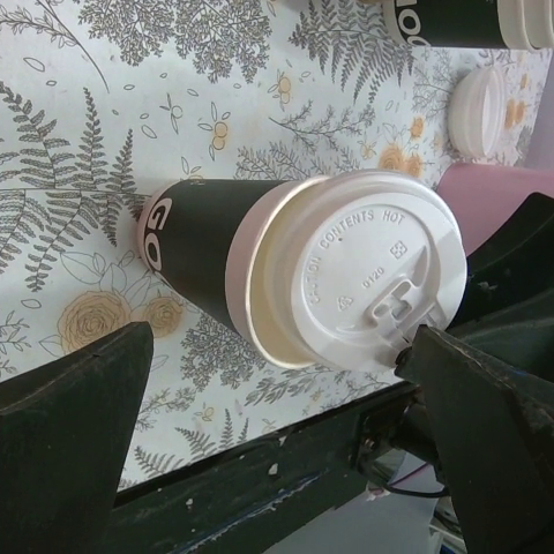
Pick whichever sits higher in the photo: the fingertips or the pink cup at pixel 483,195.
the pink cup at pixel 483,195

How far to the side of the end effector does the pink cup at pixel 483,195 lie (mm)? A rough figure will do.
right by 200

